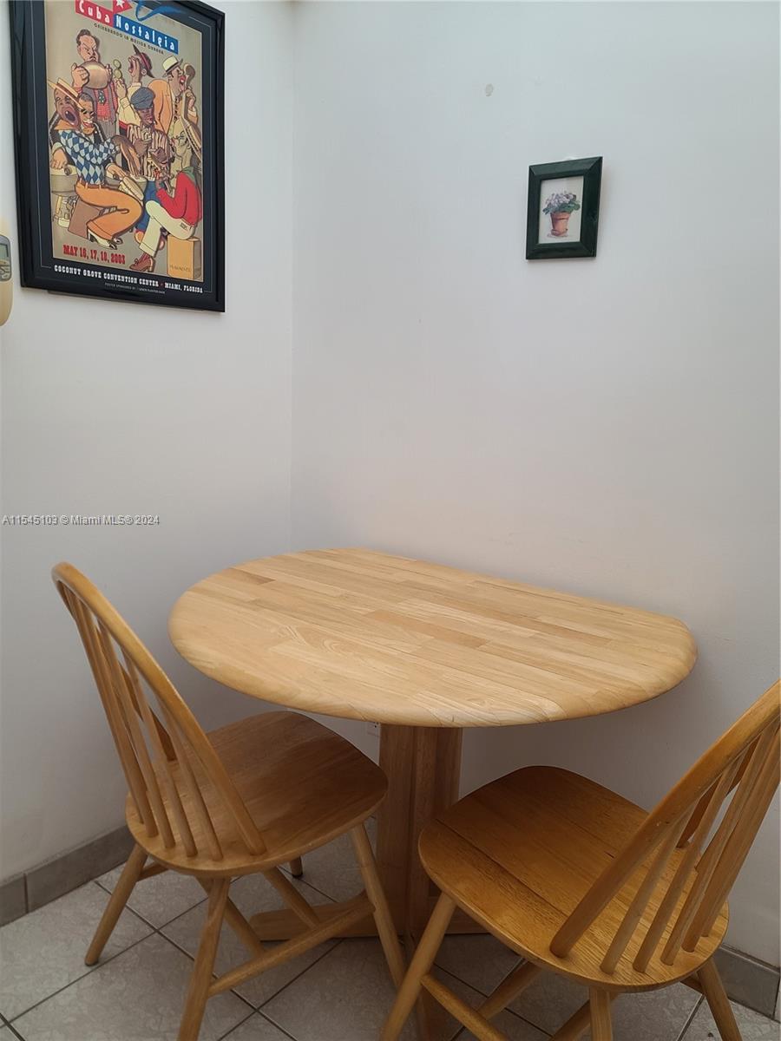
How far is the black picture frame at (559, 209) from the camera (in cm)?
147.6
